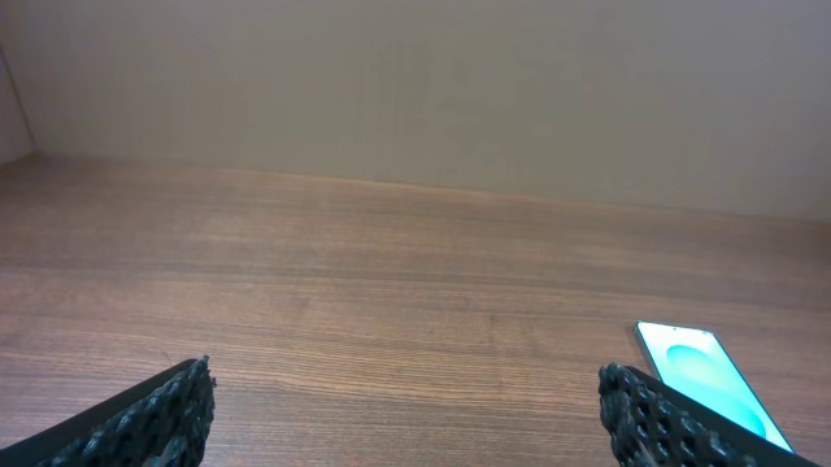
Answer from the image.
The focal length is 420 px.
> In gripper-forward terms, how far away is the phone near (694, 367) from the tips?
Estimated 18.7 cm.
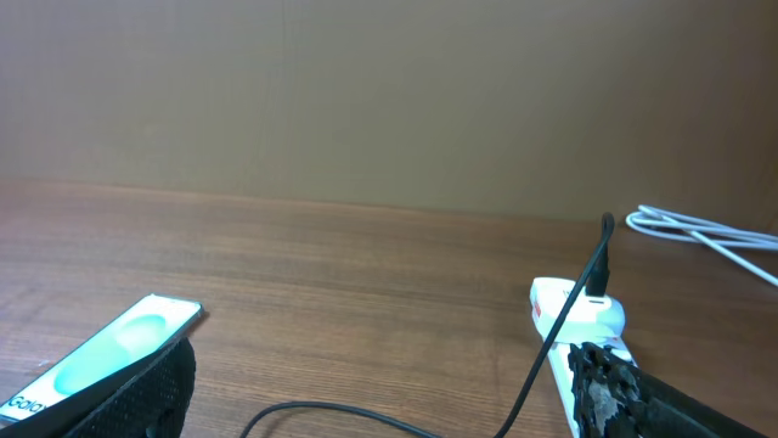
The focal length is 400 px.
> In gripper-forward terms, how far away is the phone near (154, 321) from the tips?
Estimated 21.6 cm.
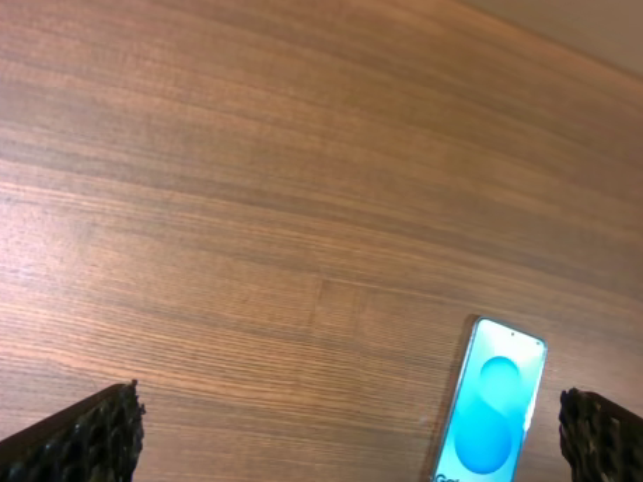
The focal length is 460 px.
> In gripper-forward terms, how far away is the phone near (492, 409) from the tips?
Estimated 20.5 cm.
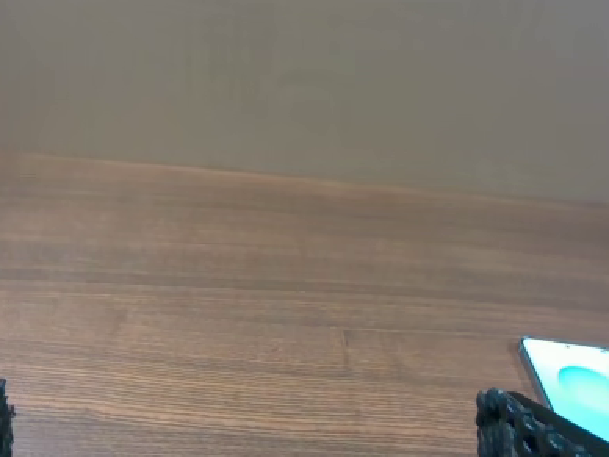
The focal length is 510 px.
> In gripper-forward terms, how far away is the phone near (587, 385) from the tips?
Estimated 19.3 cm.
